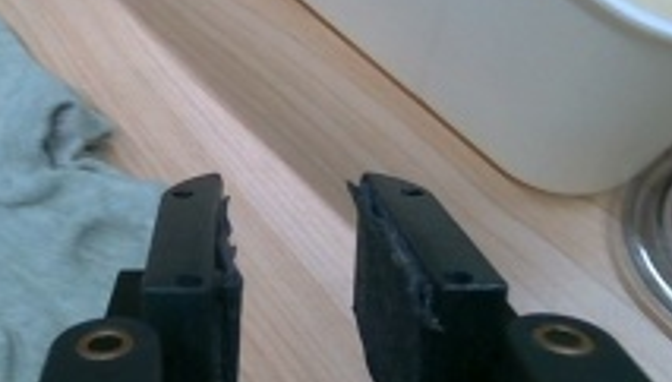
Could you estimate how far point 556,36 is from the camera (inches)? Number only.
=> 5.9
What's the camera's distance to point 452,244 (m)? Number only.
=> 0.080
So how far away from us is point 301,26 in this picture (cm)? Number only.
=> 22.2
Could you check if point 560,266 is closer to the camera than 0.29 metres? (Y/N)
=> Y
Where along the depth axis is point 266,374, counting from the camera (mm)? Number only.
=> 174
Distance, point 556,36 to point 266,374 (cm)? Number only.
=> 10.3
